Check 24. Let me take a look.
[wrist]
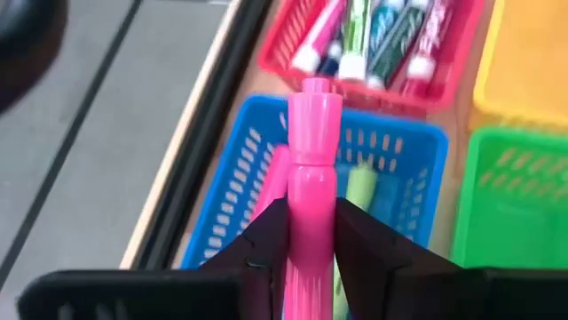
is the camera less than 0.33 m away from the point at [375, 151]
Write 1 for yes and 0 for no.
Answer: 1
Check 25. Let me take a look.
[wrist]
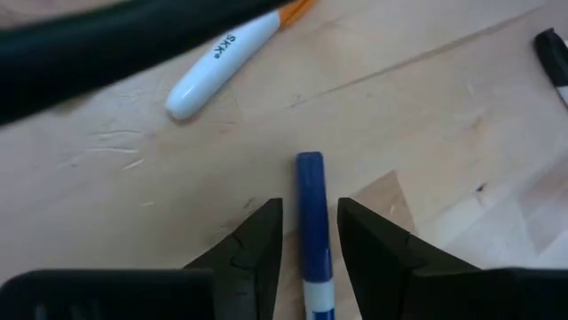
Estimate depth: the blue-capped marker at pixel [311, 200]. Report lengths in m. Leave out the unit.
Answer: 0.091
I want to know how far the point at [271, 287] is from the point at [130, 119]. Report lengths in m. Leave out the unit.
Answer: 0.060
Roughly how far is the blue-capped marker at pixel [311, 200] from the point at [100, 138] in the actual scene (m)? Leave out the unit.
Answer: 0.062
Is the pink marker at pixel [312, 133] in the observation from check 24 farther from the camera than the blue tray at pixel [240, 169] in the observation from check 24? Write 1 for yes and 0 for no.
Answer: 0
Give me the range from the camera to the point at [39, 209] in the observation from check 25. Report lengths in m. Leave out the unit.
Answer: 0.072
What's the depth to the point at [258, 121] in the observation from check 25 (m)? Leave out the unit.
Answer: 0.092
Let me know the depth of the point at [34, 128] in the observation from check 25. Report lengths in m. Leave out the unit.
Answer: 0.072
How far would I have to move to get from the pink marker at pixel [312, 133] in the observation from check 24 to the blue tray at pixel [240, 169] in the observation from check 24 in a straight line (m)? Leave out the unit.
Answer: 0.097
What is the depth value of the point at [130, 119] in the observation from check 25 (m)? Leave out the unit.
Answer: 0.079
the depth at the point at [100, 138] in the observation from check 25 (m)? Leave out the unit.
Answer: 0.077
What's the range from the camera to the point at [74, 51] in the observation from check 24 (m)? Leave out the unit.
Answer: 1.745
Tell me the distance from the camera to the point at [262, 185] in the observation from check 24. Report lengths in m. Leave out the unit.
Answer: 0.198
